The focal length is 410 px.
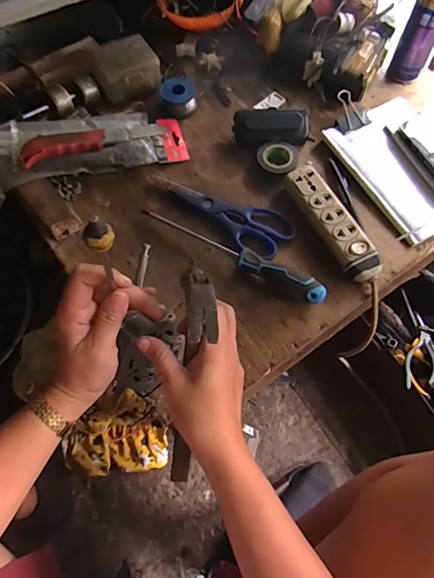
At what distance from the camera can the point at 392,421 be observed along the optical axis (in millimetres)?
732

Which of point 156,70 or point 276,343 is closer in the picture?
point 276,343

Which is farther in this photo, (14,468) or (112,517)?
(112,517)

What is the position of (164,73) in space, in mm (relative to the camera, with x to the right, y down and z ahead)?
(-84, -349, 666)

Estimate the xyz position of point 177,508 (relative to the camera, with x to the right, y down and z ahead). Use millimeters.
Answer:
(-69, 378, 710)

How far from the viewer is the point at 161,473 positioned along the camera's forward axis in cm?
73.2

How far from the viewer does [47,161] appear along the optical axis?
1.812 feet

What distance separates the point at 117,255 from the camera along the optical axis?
53.7cm

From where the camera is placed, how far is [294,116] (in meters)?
0.590

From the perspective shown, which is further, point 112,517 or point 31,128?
point 112,517

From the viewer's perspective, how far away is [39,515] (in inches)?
25.92

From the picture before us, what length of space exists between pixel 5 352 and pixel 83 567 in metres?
0.386

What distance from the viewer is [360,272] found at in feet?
1.640

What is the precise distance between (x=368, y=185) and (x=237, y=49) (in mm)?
330

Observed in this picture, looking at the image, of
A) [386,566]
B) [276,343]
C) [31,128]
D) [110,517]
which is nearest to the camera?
[386,566]

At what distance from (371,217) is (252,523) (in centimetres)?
40.9

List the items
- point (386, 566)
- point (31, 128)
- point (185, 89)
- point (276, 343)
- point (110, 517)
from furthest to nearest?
point (110, 517) > point (185, 89) > point (31, 128) > point (276, 343) > point (386, 566)

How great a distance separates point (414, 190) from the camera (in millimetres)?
560

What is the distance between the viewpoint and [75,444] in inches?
29.21

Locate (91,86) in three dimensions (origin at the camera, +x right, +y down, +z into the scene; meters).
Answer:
(-0.188, -0.305, 0.621)

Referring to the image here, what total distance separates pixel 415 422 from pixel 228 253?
458mm

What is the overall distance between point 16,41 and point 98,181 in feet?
1.718

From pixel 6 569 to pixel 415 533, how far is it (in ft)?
1.245
